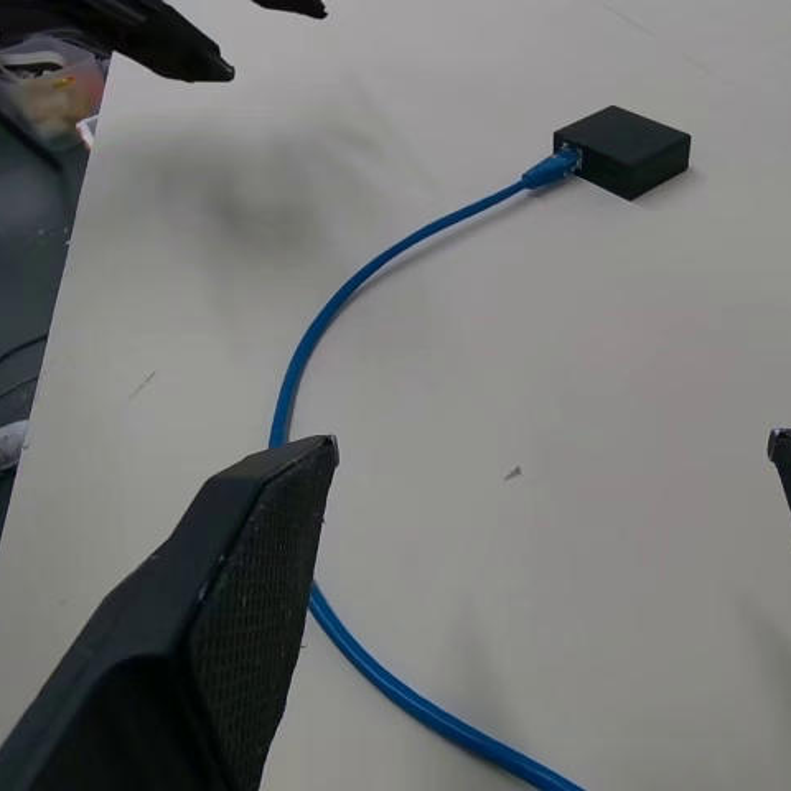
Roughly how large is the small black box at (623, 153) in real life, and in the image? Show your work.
Physical size ≈ 6.1 cm
Endpoints: (562, 130), (677, 174)
Size in pixels = √((677 − 562)² + (174 − 130)²) = 123 px
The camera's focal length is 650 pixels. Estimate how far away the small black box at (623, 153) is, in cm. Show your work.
Depth = focal length × physical size / size in pixels = 650 × 6.1 / 123 = 32.2 cm
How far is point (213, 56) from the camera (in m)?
0.268
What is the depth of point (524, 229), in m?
0.296
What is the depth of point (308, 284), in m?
0.282
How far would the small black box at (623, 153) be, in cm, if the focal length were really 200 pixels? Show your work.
Depth = focal length × physical size / size in pixels = 200 × 6.1 / 123 = 9.9 cm
